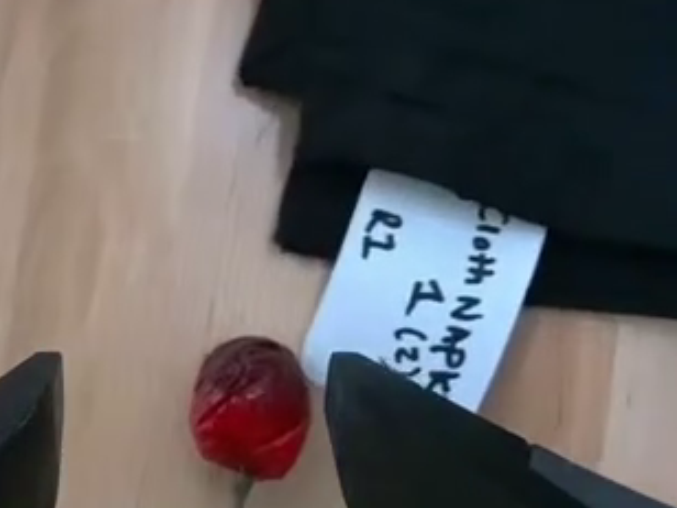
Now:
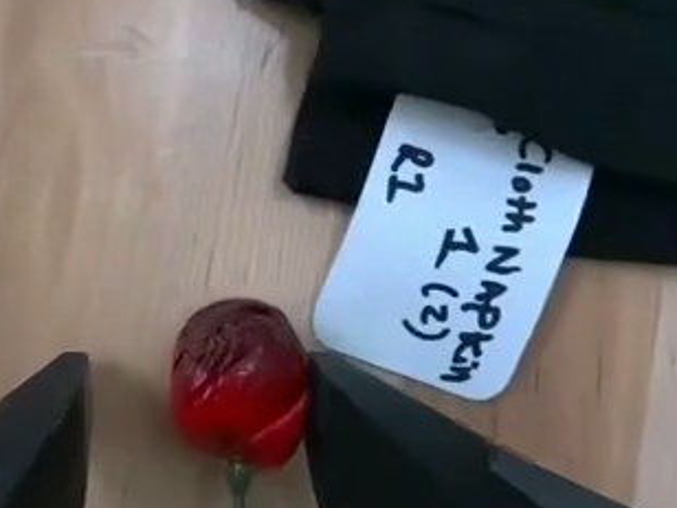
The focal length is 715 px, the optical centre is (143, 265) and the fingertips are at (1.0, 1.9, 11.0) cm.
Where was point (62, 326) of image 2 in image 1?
[86, 359]
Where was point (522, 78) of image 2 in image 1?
[479, 153]
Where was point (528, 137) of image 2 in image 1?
[486, 204]
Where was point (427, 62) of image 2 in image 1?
[395, 142]
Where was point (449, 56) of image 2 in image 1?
[414, 136]
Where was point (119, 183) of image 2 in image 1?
[136, 242]
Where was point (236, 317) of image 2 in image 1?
[250, 350]
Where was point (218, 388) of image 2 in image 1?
[231, 407]
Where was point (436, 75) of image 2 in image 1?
[403, 153]
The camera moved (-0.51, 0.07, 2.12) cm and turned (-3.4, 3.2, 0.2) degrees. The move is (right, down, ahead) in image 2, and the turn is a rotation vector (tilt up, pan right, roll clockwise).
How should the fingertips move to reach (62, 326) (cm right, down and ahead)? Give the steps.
In image 1: (86, 359)
Lens distortion: small, but there's too little parallax to triangulate reliably
Depth by eye ≈ 10.9 cm
Right of the camera = (x - centre x) × depth / focal length = (62 - 143) × 10.9 / 715 = -1.2 cm
Down from the camera = (y - centre y) × depth / focal length = (326 - 265) × 10.9 / 715 = 0.9 cm
From the fingertips = (right, down, depth) - fingertips = (-1.2, 0.9, 10.9) - (1.0, 1.9, 11.0) = (-2.2, -1.0, -0.1) cm
Between the fingers? maybe
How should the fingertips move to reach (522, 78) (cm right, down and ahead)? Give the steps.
In image 1: (479, 153)
Lens distortion: small
Without the rotation = (479, 153) rotated by (3.4, -3.2, -0.2) degrees = (434, 111)
Shift in x = 434 - 522 = -88 px
Pixels from centre = 434 - 143 = 291 px
Depth = (focal length × move right - pixels from centre × move ahead) / shift = (715 × (-0.51) - 291 × 2.12) / (-88) = (-364.65 - 616.92) / (-88) = -981.57 / (-88) = 11.2 cm
Right of the camera = (x - centre x) × depth / focal length = (522 - 143) × 11.2 / 715 = 5.9 cm
Down from the camera = (y - centre y) × depth / focal length = (78 - 265) × 11.2 / 715 = -2.9 cm
From the fingertips = (right, down, depth) - fingertips = (5.9, -2.9, 11.2) - (1.0, 1.9, 11.0) = (4.9, -4.8, 0.2) cm
Between the fingers? no
